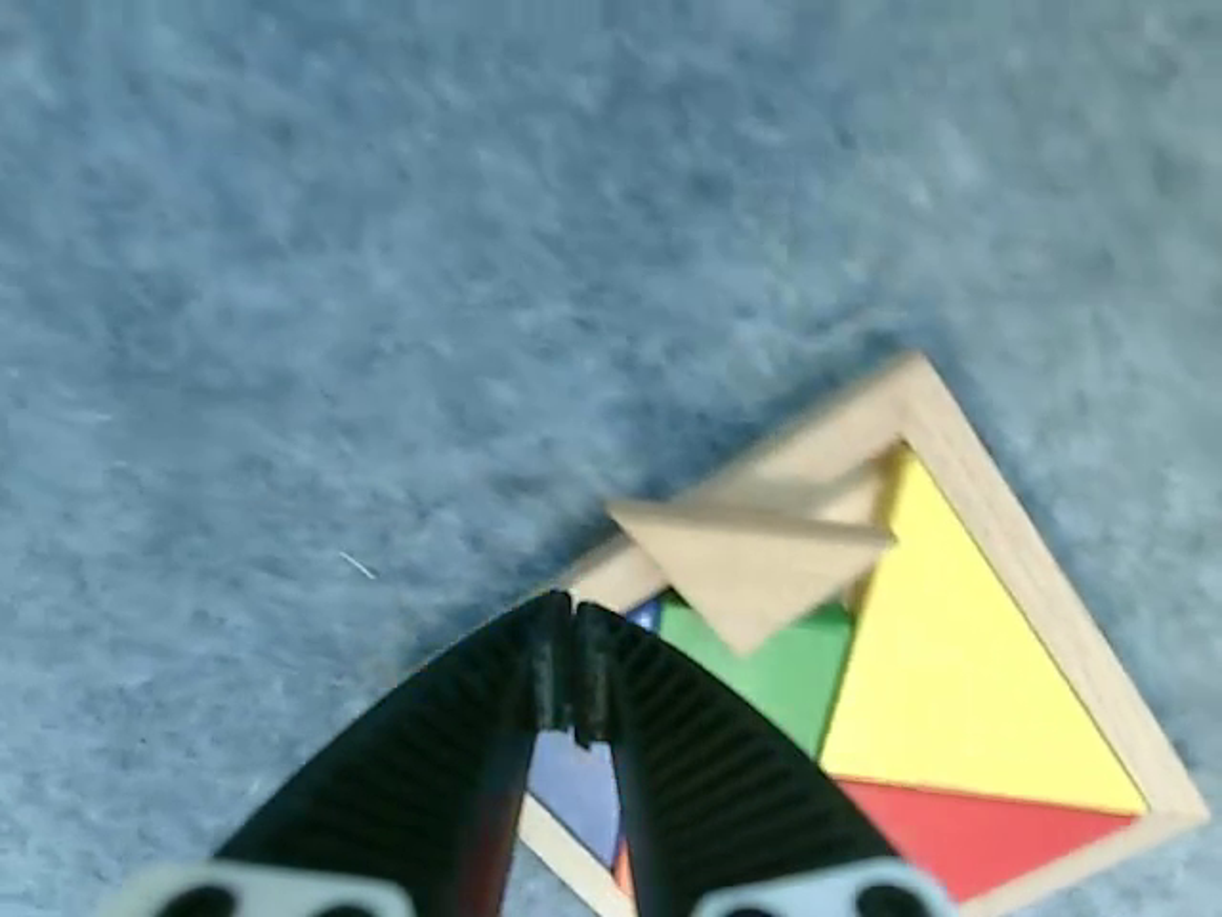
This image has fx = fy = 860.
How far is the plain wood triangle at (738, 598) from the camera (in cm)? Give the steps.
Actual size ≈ 2.5 cm
Endpoints: (731, 648), (752, 510)
Size in the image = √((752 - 731)² + (648 - 510)²) = 140 px
Distance from the camera = focal length × actual size / size in the image = 860 × 2.5 / 140 = 15.4 cm
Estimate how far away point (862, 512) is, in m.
0.155
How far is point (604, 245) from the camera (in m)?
0.140
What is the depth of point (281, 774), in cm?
18.7
